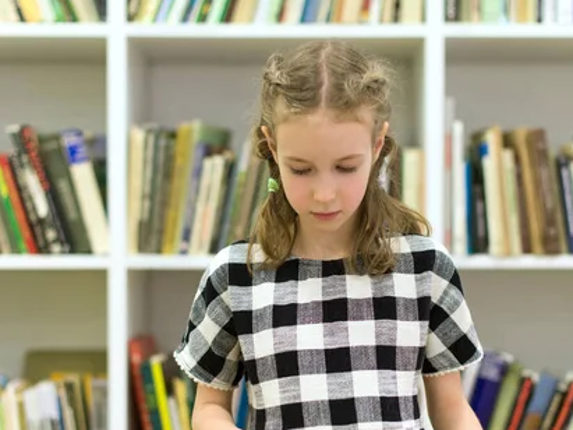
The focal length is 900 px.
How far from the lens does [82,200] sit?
72.5 inches

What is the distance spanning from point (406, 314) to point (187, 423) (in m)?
0.90

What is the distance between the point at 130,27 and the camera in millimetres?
1798

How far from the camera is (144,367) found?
1.85 m

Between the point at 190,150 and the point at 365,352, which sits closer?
the point at 365,352

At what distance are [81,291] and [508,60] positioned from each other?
1.14 meters

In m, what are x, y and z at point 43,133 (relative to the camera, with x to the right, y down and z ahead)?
(-0.56, -0.19, 2.09)

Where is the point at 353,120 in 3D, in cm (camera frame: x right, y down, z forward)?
(7, -10, 96)

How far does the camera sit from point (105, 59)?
209cm

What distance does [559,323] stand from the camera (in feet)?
6.85

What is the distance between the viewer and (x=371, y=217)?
3.55 feet

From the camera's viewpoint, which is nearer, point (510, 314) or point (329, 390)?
point (329, 390)

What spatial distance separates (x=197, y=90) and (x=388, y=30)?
0.54 metres

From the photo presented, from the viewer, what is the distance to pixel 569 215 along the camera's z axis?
1.80 meters

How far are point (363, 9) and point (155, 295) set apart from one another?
823 millimetres

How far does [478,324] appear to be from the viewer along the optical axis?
209 cm

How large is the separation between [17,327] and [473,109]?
3.91 ft

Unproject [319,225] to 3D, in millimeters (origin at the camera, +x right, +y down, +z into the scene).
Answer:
(39, 12, 1042)

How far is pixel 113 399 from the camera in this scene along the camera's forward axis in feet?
5.92

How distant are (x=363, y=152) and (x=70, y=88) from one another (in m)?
1.32

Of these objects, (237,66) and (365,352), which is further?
(237,66)
